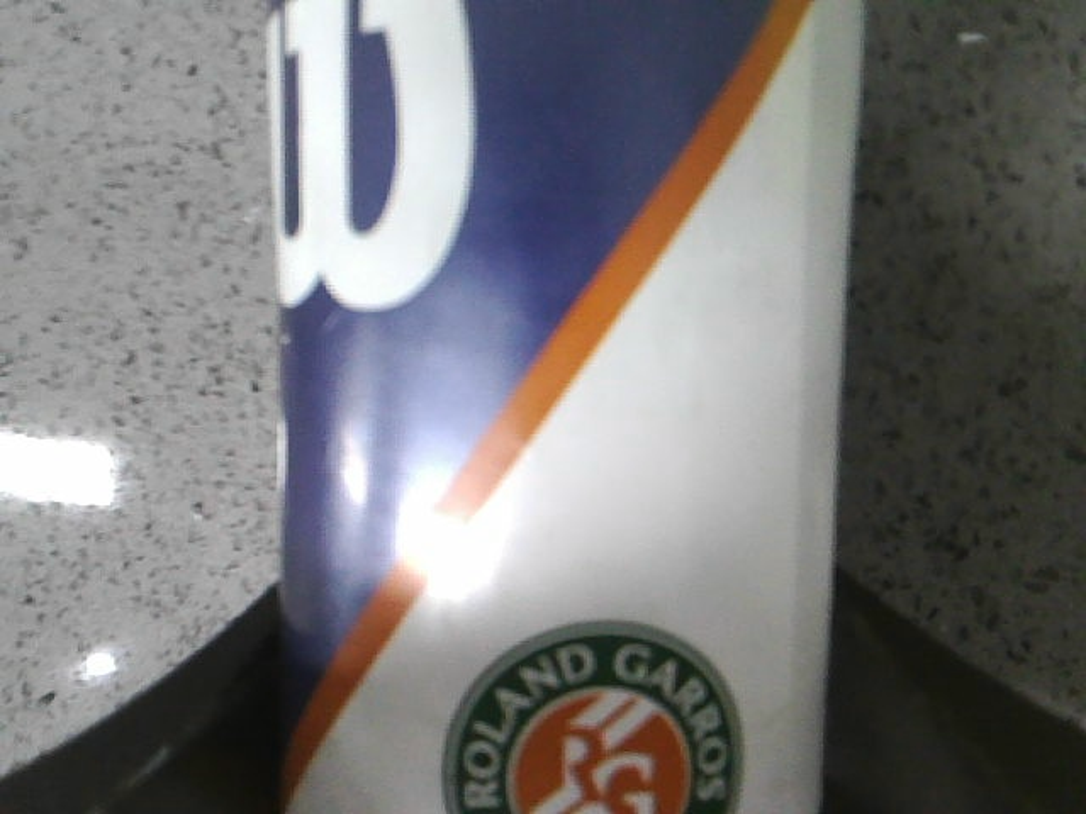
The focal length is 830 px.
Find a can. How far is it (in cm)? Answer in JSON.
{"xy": [564, 212], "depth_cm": 6.6}
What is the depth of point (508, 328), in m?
0.067
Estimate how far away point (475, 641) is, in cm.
6.9
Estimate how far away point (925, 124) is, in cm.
13.8
